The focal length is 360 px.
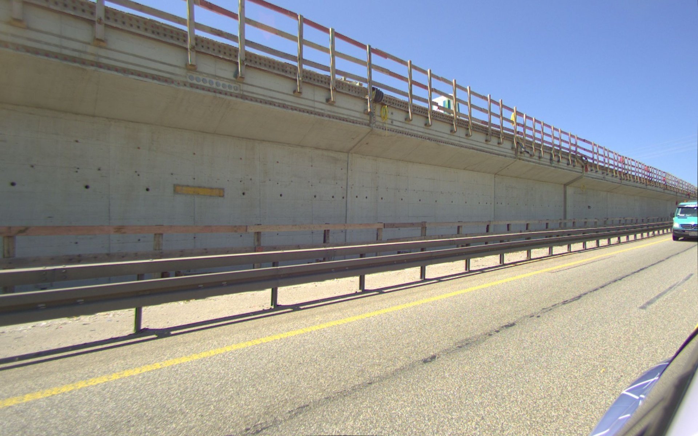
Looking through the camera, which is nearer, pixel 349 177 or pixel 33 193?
pixel 33 193

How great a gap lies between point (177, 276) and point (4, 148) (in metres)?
3.80

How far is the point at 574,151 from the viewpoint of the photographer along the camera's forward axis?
22.8 m

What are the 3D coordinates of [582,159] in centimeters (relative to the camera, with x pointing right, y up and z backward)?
(1518, 335, -2300)

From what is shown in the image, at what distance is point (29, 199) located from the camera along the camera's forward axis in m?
6.85

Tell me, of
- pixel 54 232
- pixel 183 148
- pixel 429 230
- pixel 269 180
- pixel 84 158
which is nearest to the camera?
pixel 54 232

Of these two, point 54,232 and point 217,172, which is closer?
point 54,232

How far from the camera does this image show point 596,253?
13.7m

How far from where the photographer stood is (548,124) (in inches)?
786

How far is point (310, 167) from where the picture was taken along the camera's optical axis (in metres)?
11.1

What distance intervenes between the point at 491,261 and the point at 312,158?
6423mm

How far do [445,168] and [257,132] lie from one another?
353 inches

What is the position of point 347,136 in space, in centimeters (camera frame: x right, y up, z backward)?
(9, 231, -1122)

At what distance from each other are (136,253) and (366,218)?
24.7 ft

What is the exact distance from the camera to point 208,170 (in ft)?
29.6

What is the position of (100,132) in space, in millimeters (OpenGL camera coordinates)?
(-5123, 1647, -7594)

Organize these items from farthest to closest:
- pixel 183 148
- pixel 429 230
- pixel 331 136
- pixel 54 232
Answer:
1. pixel 429 230
2. pixel 331 136
3. pixel 183 148
4. pixel 54 232

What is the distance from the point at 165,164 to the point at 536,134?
58.0ft

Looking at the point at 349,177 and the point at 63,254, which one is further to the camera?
the point at 349,177

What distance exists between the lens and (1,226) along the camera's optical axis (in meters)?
5.46

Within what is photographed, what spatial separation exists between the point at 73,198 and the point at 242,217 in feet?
11.9

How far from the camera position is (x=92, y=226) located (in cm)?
620

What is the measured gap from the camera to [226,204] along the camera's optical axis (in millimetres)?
9338
